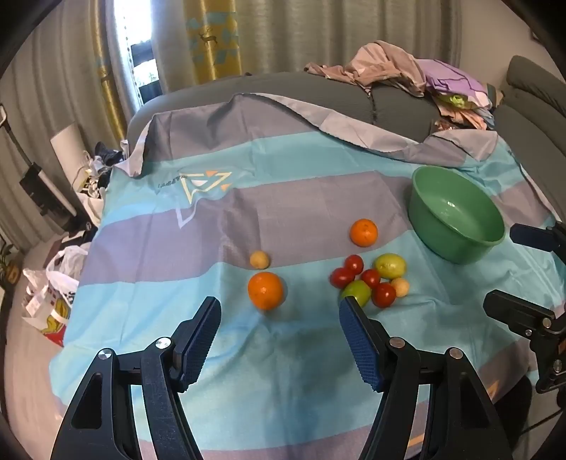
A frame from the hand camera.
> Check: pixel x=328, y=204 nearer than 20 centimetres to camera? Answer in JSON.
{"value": false}
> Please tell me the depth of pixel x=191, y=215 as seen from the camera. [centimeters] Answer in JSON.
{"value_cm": 38.5}
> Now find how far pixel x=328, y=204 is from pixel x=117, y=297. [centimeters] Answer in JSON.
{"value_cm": 39.1}
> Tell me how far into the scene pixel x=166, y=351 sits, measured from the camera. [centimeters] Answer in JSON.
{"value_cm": 6.5}
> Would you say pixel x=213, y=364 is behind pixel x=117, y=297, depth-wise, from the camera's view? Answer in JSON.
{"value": false}
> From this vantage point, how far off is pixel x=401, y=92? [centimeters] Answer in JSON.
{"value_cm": 50.4}
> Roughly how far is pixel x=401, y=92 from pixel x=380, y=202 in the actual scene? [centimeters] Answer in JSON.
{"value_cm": 49.6}
